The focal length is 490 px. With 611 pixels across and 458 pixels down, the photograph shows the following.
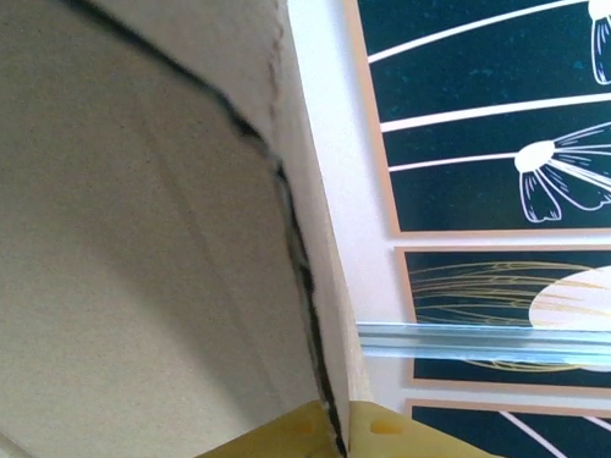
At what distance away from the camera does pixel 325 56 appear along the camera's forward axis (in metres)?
0.385

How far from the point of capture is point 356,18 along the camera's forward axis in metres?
0.355

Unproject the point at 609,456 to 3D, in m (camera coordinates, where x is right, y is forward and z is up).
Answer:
(0.412, 0.616, -0.309)

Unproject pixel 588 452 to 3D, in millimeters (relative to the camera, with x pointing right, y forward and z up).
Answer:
(389, 625, -307)

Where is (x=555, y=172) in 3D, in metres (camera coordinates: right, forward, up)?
(0.236, 0.444, 0.053)

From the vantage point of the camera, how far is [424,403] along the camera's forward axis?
720 millimetres

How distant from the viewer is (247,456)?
70 millimetres

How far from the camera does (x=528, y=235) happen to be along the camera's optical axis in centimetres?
52.9

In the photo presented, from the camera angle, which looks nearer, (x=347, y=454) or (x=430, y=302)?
(x=347, y=454)

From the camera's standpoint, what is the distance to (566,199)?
1.545ft

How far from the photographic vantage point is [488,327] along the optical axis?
2.390 feet

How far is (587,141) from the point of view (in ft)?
1.341

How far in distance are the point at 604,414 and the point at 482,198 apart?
41.0 cm

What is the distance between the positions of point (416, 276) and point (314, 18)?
382 mm

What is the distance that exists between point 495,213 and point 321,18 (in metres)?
0.277

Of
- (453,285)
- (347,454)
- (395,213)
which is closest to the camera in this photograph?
(347,454)

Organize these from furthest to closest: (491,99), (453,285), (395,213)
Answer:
(453,285), (395,213), (491,99)

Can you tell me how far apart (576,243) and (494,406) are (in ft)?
0.978

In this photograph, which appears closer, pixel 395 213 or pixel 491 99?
pixel 491 99

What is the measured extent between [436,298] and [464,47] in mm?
404

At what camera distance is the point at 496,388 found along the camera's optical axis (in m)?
0.704

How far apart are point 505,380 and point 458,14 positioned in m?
0.565

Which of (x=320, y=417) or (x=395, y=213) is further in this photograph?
(x=395, y=213)
